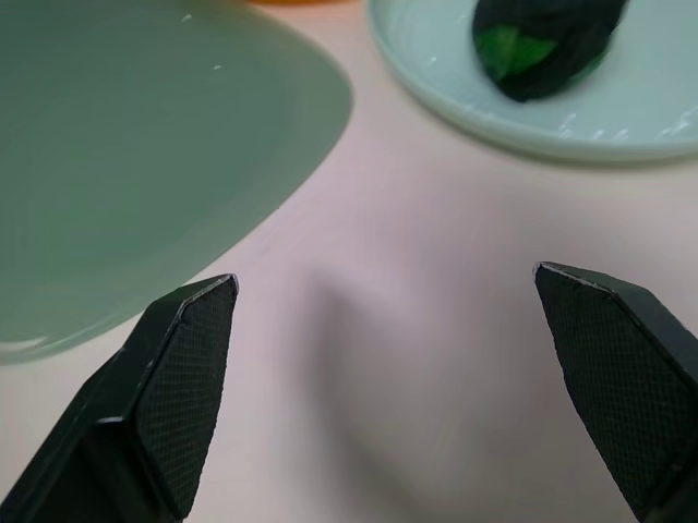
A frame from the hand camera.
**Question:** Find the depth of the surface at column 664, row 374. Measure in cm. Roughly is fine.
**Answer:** 6

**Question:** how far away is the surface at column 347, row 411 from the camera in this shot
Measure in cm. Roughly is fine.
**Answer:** 13

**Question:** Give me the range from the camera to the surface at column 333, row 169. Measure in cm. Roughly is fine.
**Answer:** 18

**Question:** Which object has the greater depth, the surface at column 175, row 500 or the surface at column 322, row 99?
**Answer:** surface at column 322, row 99

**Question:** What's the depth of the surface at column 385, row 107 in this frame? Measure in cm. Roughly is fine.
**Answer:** 20

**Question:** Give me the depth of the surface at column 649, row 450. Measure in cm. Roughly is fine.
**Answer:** 6

